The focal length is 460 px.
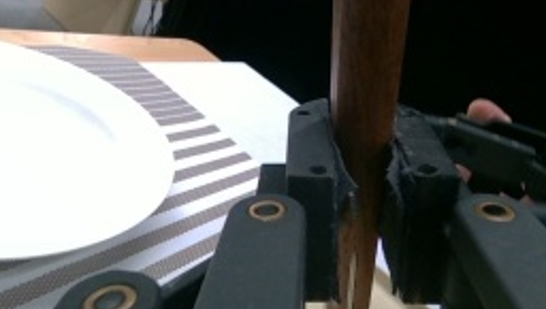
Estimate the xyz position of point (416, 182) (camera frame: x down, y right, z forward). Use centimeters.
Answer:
(0.5, 2.4, 7.5)

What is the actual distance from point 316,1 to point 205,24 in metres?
0.428

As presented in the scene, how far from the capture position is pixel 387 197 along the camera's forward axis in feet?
0.292

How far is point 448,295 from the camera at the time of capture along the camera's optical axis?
77mm

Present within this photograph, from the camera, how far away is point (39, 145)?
13.01 inches

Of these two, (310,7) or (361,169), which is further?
(310,7)

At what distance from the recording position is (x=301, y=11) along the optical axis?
1.345 m

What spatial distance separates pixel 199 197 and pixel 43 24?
2.077m

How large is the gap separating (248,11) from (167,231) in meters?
1.235

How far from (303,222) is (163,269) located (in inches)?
9.56

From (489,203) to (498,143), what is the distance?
17.7 centimetres

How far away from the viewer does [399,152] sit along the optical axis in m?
0.087

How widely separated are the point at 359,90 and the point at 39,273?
0.233m

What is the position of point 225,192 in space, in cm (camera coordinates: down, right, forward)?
(3.1, -3.9, 38.9)

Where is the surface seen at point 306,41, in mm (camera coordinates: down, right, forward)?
(-334, 99, 1352)

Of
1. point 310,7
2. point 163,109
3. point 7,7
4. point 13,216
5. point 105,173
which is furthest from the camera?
point 7,7

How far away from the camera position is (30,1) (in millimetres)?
2221

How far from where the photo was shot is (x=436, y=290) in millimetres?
83

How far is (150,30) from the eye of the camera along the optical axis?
1.987 metres

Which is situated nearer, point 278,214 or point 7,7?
point 278,214

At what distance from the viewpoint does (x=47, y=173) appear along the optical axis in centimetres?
31.6

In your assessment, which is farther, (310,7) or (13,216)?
(310,7)

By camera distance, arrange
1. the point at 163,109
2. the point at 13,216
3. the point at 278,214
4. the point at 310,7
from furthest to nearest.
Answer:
the point at 310,7 > the point at 163,109 > the point at 13,216 > the point at 278,214
